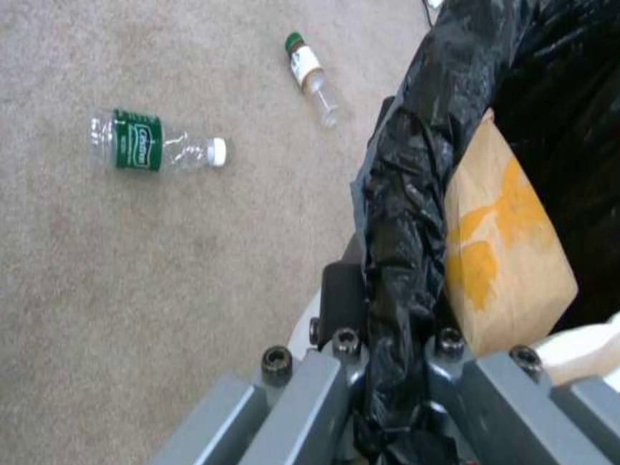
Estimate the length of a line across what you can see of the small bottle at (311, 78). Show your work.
Physical size ≈ 5.5 cm
Edge pixels: (299, 85), (324, 73)
Apparent size = √((324 - 299)² + (85 - 73)²) = 28 px
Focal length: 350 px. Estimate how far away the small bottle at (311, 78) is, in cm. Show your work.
Depth = focal length × physical size / apparent size = 350 × 5.5 / 28 = 68.8 cm
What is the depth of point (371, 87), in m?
0.86
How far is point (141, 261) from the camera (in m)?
0.46
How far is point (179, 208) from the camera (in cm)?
51.5
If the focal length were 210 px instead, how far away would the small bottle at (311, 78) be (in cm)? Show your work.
Depth = focal length × physical size / apparent size = 210 × 5.5 / 28 = 41.2 cm
